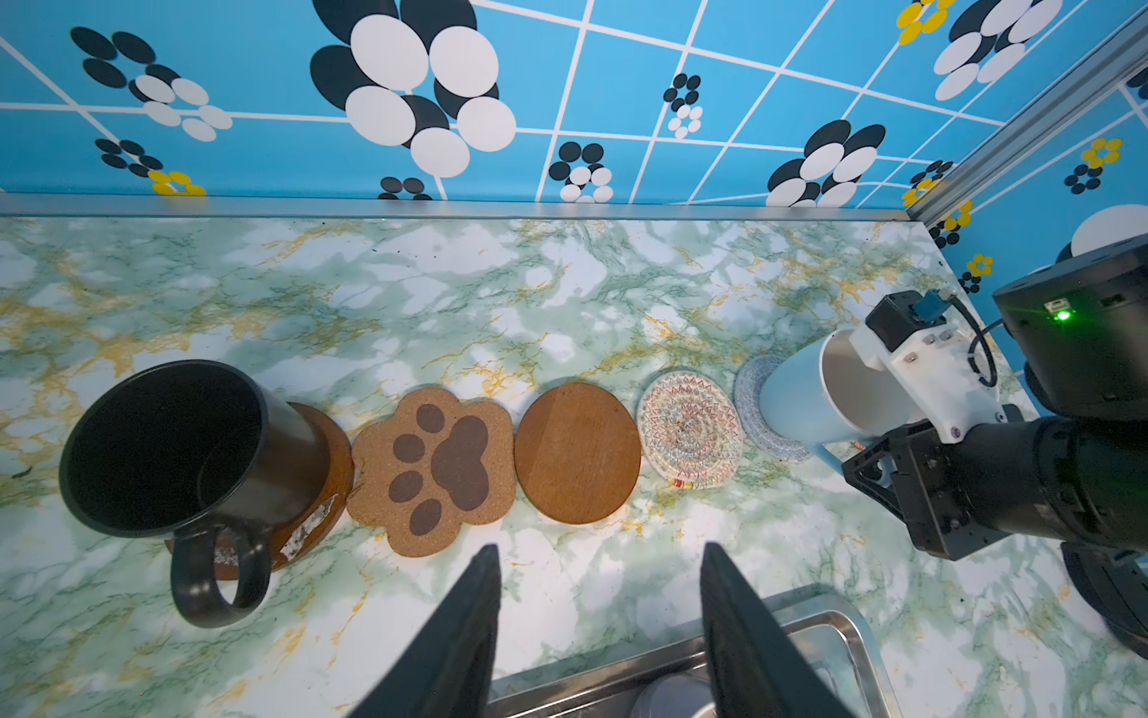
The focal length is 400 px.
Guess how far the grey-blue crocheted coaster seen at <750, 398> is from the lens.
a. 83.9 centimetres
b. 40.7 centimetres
b
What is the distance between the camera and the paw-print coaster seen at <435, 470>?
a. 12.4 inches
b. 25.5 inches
a
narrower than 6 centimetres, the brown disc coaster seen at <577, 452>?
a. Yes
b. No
b
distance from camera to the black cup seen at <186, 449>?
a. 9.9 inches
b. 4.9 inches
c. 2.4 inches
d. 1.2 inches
a
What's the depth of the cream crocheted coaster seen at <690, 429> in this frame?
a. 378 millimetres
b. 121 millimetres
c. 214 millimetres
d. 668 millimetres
a
